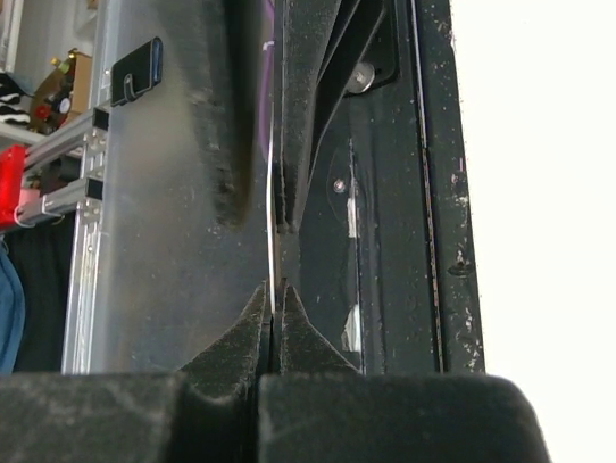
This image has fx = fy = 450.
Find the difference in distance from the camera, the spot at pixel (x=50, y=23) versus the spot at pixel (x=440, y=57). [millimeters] 1821
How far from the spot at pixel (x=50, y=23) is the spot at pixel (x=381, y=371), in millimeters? 2558
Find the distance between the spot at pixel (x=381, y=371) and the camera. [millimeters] 354
